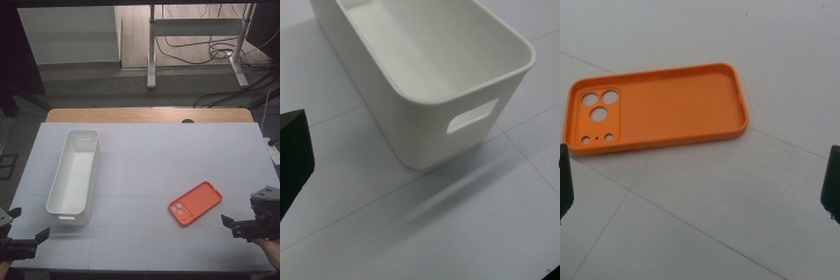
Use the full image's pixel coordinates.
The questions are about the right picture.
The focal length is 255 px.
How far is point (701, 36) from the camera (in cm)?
26.9
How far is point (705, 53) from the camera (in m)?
0.26
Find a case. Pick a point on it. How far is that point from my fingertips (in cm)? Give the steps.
Where the fingertips would meet: pixel (693, 154), depth ≈ 11.2 cm
Case: pixel (659, 108), depth ≈ 22.9 cm
Forward = object depth - fingertip depth = 22.9 - 11.2 = 11.7 cm
Right of the fingertips ≈ -2.1 cm
Down from the fingertips ≈ -3.5 cm
Straight-line distance = sqrt(forward^2 + right^2 + down^2) = sqrt(11.7^2 + (-2.1)^2 + (-3.5)^2) = 12.4 cm
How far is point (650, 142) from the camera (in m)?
0.21
